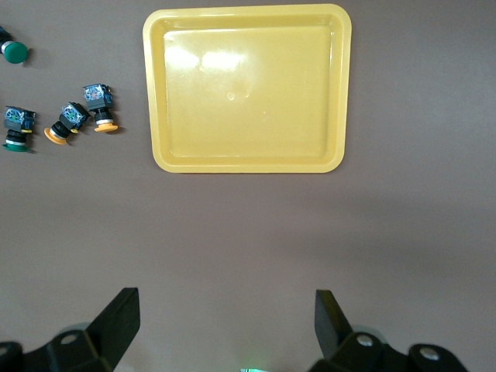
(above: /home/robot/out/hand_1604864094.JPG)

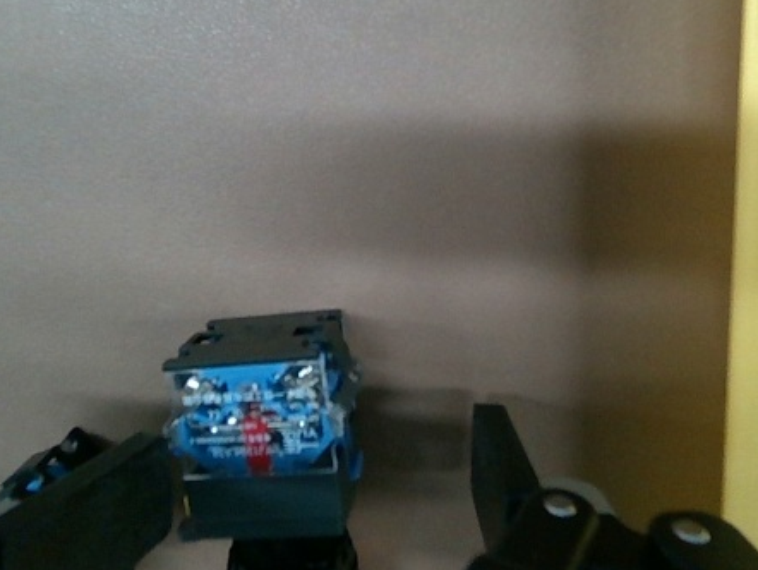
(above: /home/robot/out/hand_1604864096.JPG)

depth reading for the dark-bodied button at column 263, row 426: 0.132 meters.
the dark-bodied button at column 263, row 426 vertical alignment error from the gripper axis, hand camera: Up 0.016 meters.
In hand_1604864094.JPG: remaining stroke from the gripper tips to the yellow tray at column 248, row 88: 0.383 meters.
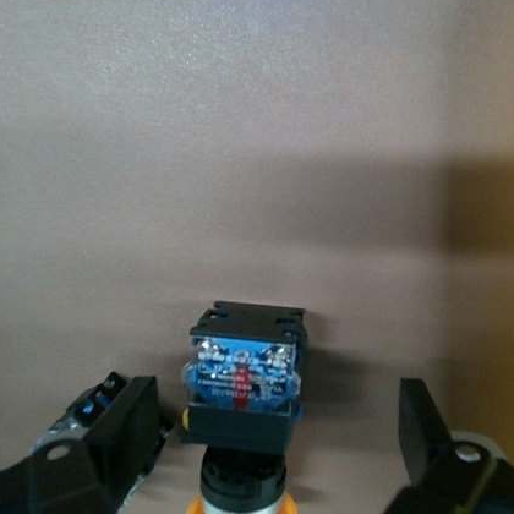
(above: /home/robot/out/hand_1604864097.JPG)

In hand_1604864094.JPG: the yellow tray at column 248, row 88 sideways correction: Right 0.012 meters.
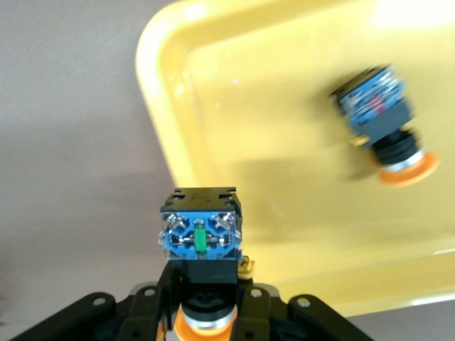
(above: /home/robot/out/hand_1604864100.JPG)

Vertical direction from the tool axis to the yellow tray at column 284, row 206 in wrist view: Up.
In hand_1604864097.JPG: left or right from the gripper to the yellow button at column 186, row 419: Left.
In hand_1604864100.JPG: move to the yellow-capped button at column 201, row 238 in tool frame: Left 0.002 meters; up 0.035 meters; back 0.038 meters.
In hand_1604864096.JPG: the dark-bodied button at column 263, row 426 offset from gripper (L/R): Left 0.010 meters.
